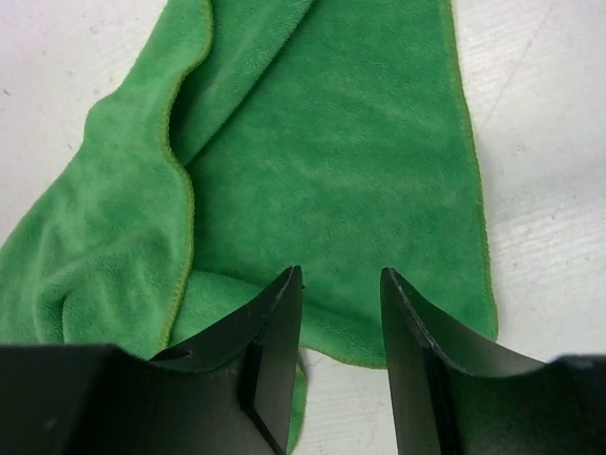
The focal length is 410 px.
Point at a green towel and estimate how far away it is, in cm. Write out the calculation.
Location: (286, 126)
Opposite edges: (66, 168), (477, 168)
Size in the image = 477 − 66 = 411 px
True size ≈ 24.2 cm
Distance = focal length × true size ÷ size in the image = 410 × 24.2 ÷ 411 = 24.1 cm
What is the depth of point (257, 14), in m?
0.205
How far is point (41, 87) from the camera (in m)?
0.256
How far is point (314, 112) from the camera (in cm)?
22.3
